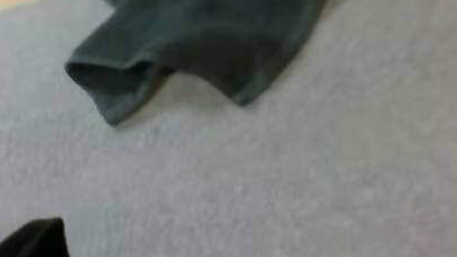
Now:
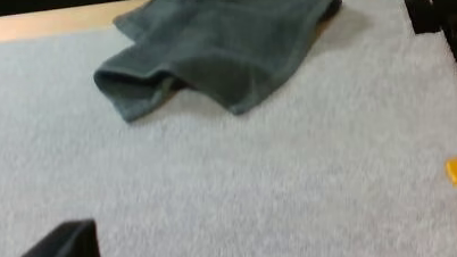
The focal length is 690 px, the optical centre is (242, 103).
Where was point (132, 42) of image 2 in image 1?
[110, 9]
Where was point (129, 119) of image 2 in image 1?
[113, 122]
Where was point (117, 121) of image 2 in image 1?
[100, 124]
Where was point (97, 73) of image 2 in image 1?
[68, 65]
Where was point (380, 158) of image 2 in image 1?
[426, 158]
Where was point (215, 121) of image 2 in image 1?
[216, 116]
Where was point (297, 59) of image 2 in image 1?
[312, 16]
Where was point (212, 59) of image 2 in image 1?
[203, 35]
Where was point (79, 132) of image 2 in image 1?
[57, 143]
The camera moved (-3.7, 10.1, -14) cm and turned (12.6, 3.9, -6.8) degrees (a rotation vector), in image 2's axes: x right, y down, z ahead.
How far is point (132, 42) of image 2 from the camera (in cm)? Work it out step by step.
Same point in image 1: (110, 9)
Lens distortion: small
Corrected for the turn = (110, 9) rotated by (-12.6, -3.9, 6.8) degrees = (65, 143)
Shift in y = 143 - 42 = 101 px
Pixels from centre = 143 - 103 = 40 px
Depth = (focal length · move down - pixels from centre · move ahead) / shift = (690 · 10.1 - 40 · (-14)) / 101 = (6969 - (-560)) / 101 = 7529 / 101 = 74.5 cm
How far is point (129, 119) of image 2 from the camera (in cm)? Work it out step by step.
Same point in image 1: (113, 122)
Lens distortion: small
Corrected for the turn = (113, 122) rotated by (-12.6, -3.9, 6.8) degrees = (48, 259)
Shift in y = 259 - 119 = 140 px
Pixels from centre = 259 - 103 = 156 px
Depth = (focal length · move down - pixels from centre · move ahead) / shift = (690 · 10.1 - 156 · (-14)) / 140 = (6969 - (-2184)) / 140 = 9153 / 140 = 65.4 cm
